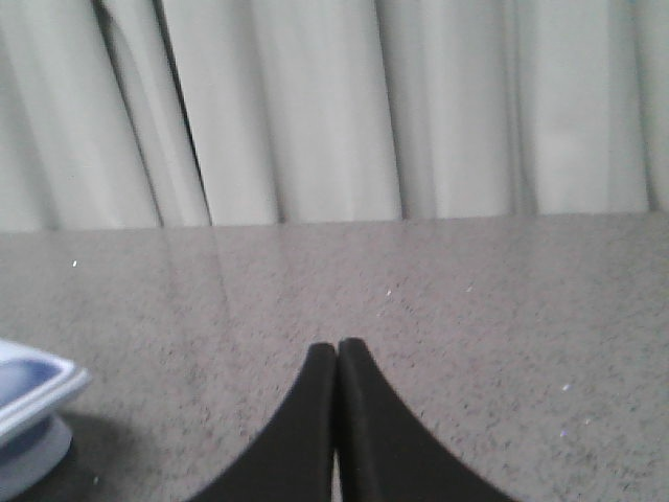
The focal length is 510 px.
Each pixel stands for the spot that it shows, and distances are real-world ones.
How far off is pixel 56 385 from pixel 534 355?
303 mm

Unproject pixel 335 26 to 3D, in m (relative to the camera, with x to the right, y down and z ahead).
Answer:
(-0.004, -0.244, 0.590)

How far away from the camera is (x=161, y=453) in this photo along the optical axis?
1.029ft

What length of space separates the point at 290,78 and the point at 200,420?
17.68 inches

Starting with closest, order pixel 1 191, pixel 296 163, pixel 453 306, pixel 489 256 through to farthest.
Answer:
pixel 453 306, pixel 489 256, pixel 296 163, pixel 1 191

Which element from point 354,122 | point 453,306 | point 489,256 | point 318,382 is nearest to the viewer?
point 318,382

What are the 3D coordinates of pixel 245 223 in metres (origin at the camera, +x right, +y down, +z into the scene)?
(-0.128, -0.023, 0.699)

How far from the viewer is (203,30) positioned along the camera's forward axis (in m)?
0.609

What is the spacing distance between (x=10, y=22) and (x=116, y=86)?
0.161 meters

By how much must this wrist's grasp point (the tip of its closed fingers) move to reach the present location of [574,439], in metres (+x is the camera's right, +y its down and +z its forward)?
(0.133, 0.081, 0.176)

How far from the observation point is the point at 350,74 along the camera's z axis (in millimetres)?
605

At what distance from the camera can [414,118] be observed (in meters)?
0.635

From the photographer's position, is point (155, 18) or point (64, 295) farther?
point (155, 18)

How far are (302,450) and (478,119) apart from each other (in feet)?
1.924

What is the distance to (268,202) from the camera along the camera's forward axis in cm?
68.8

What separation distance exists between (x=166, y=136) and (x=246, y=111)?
0.371ft

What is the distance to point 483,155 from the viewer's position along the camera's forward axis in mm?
622

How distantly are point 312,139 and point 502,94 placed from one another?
9.39 inches

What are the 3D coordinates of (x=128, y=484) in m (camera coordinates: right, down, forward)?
(-0.119, 0.139, 0.293)

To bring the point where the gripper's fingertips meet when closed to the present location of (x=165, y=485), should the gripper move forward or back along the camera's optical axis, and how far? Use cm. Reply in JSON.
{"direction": "forward", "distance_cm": 17.2}

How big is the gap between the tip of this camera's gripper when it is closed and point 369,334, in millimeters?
303

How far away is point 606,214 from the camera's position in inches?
23.90

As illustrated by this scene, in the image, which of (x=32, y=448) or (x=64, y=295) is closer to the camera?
(x=32, y=448)

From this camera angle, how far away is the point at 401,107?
0.634 metres

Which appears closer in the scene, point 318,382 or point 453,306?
point 318,382

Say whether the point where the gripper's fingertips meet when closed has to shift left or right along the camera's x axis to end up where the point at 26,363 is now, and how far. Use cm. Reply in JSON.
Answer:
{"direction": "left", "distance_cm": 17.2}

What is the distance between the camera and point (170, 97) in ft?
2.137
